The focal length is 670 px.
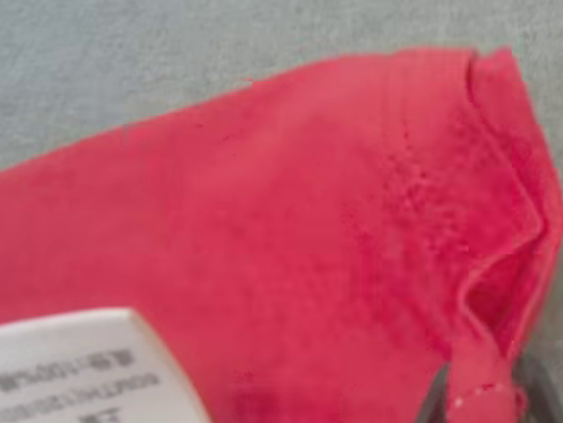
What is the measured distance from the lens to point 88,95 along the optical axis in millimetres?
210

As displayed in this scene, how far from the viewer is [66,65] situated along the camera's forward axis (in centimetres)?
22.7

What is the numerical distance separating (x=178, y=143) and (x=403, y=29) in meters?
0.063

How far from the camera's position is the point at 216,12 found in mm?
220

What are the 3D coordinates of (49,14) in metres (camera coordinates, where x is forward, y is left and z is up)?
(0.258, 0.068, 0.059)

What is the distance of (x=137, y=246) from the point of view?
160 mm

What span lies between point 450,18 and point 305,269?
8.2 cm

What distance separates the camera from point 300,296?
0.135 m

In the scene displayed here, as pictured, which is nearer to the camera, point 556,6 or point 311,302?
point 311,302

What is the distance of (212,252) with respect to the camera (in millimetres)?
151

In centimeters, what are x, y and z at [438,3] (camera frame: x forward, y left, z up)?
(18.5, -4.1, 5.5)

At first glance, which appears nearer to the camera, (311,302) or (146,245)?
(311,302)

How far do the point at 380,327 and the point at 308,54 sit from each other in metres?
0.088

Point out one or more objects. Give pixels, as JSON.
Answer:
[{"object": "white label", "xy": [87, 418]}]

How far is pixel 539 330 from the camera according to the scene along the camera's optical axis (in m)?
0.107

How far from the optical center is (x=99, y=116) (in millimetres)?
200

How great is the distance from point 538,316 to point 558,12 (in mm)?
92
